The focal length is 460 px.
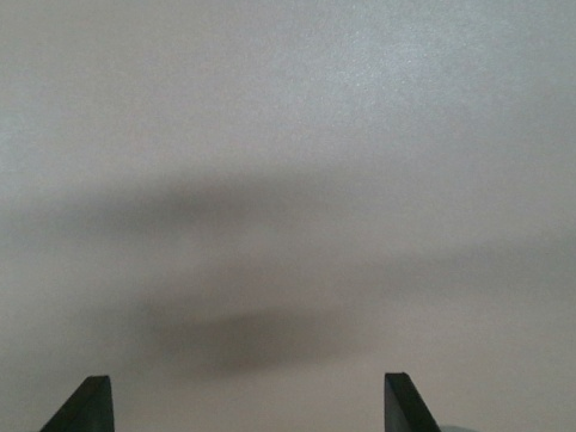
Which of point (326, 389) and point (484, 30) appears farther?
point (326, 389)

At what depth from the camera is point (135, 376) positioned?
0.938 ft

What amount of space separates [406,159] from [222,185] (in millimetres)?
103

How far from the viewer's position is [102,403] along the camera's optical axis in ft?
0.46

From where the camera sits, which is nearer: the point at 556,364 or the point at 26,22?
the point at 26,22

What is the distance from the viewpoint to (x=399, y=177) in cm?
25.7

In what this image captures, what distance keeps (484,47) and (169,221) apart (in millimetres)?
196

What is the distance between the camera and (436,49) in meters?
0.24

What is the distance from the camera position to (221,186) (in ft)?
0.85

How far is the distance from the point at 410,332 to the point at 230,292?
11.0 cm

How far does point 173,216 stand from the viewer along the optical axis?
0.26 m

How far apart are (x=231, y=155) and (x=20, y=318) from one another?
0.17m

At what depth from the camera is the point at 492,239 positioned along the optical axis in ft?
0.86

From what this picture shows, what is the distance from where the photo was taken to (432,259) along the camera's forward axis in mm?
267

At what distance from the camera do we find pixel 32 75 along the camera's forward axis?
0.25 m

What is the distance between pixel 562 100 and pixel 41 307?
321 mm

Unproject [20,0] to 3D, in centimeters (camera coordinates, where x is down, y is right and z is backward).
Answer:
(-11.6, -14.4, -24.3)

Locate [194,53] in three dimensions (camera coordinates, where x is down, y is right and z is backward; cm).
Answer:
(-8.8, -5.0, -24.6)

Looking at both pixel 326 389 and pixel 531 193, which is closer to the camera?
pixel 531 193

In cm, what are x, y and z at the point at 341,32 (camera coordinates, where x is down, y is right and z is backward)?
(-9.7, 2.8, -24.3)

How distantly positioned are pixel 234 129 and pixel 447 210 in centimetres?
12.7
